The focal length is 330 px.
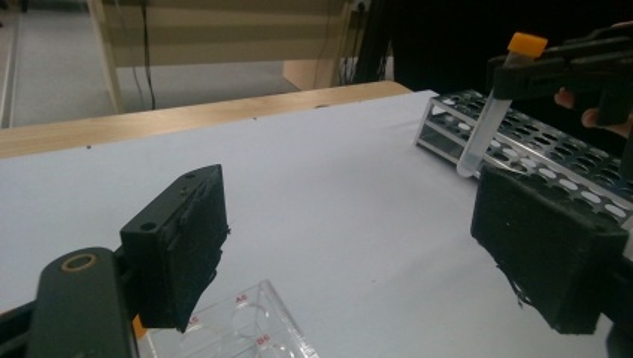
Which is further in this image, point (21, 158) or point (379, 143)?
point (379, 143)

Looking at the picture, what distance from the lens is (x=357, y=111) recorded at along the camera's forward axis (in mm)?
531

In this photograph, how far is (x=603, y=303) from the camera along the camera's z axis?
0.07 metres

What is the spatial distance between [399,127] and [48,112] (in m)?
1.85

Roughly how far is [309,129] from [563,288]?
0.41m

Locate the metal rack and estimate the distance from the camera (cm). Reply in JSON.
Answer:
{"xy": [539, 149], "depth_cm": 35.8}

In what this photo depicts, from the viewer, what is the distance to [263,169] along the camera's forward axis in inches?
14.48

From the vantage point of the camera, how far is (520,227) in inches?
3.20

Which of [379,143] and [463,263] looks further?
[379,143]

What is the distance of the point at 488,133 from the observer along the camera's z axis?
0.24m

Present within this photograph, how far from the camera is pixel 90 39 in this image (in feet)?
8.13

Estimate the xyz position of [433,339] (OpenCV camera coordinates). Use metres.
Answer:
(0.086, 0.118, 0.236)

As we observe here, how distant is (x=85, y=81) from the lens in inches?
76.21

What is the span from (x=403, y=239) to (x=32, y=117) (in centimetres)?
194.7

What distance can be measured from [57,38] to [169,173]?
2.94 m

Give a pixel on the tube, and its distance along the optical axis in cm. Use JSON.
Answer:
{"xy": [484, 126], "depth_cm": 24.1}

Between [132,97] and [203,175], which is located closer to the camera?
[203,175]

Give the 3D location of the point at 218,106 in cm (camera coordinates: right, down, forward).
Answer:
(-15.4, -11.4, 51.2)

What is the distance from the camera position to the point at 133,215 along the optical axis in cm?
28.0
